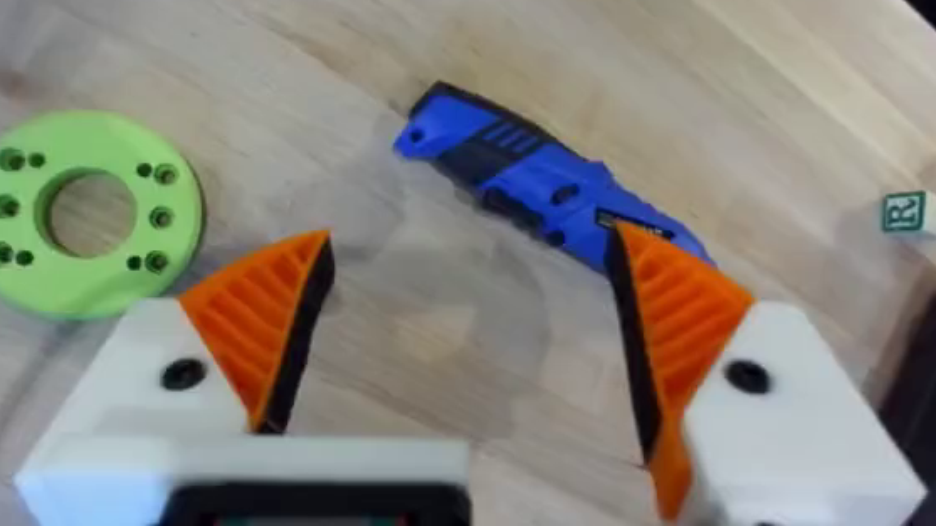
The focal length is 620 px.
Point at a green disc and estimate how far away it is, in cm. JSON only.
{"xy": [81, 210], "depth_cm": 27.0}
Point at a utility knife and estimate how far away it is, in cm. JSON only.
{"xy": [535, 182], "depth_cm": 29.8}
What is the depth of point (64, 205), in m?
0.27
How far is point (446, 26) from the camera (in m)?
0.35
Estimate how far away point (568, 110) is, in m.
0.37
